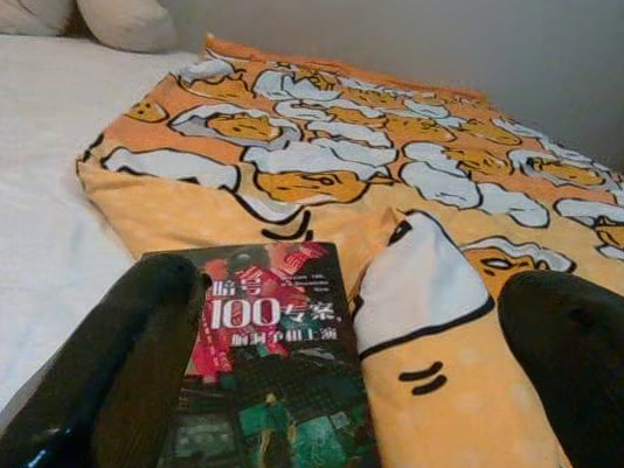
Where along the depth axis is the spot at pixel 522,170, counting from the camera?
A) 5432 mm
B) 1427 mm
C) 731 mm
D) 2784 mm
Answer: C) 731 mm
How far is the spot at pixel 353,148 from where the picture was taken?
A) 2423 mm
B) 365 mm
C) 686 mm
D) 1289 mm
Answer: C) 686 mm
which one closer to camera, the spot at pixel 203,351 or the spot at pixel 46,219?
A) the spot at pixel 46,219
B) the spot at pixel 203,351
Answer: B) the spot at pixel 203,351
From where the camera is, is the spot at pixel 173,90 the more distant one compared to the spot at pixel 579,241?
A) No
B) Yes
Answer: B) Yes
In this picture, how far from the camera is the spot at pixel 574,281?
A) 42 mm
B) 172 mm
C) 85 mm
D) 347 mm
Answer: C) 85 mm
How far from the spot at pixel 46,219 is the spot at pixel 579,241?
A) 530 mm
B) 1062 mm
Answer: A) 530 mm
